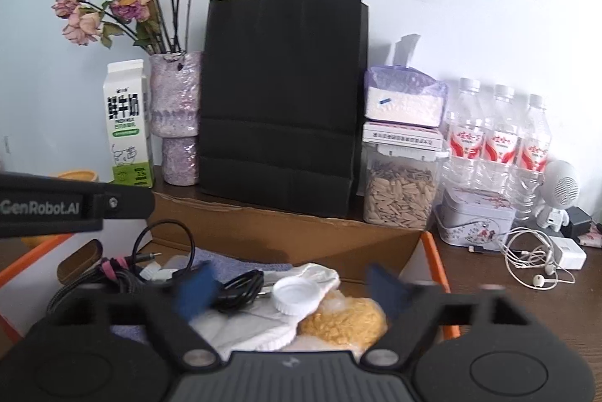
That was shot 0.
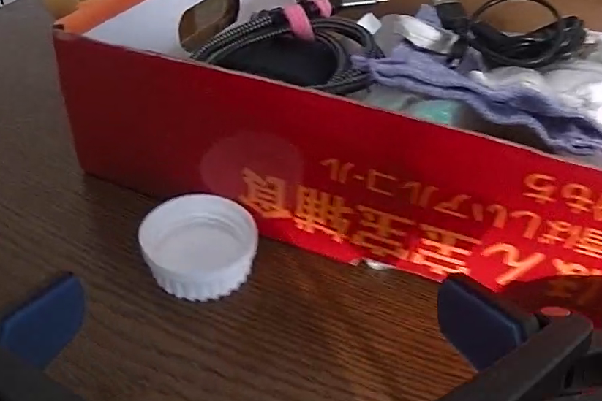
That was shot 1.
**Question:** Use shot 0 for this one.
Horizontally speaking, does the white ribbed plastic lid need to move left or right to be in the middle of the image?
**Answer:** Left.

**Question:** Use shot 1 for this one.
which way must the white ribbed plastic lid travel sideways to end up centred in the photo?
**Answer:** Right.

